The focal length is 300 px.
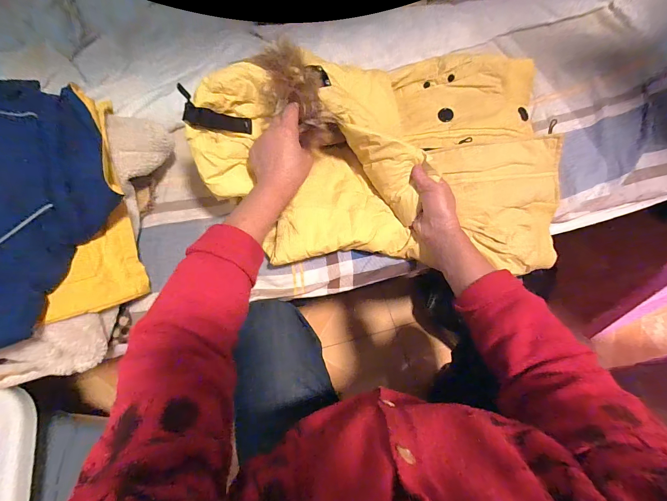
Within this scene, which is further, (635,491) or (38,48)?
(38,48)

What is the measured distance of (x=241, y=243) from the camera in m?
0.331

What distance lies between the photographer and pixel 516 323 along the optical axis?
35.7 cm

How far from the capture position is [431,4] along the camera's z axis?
0.723 m

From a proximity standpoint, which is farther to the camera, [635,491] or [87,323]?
[87,323]

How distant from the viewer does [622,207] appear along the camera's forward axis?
551 mm

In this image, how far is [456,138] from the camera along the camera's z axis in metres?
0.522

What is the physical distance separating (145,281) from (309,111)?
13.22 inches

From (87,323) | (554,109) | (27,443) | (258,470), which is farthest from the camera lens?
(554,109)

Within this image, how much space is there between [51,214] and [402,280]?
31.14 inches

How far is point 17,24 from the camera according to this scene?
72.6 cm

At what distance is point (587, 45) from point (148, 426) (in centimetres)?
101.1

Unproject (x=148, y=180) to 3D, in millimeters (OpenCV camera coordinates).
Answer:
(-320, -120, 526)

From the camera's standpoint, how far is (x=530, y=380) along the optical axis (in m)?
0.321

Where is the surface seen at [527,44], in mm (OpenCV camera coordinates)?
(437, -462, 686)

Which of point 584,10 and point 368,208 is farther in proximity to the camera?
point 584,10

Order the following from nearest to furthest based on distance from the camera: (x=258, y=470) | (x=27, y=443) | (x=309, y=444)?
1. (x=258, y=470)
2. (x=309, y=444)
3. (x=27, y=443)

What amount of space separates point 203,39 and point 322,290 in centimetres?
65.8

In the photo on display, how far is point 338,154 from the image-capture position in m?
0.516

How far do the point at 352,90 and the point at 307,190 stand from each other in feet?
0.658

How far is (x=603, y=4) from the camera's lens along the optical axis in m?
0.724

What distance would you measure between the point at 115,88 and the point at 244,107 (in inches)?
15.45

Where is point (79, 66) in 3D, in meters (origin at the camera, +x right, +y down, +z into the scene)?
(-0.555, -0.401, 0.665)
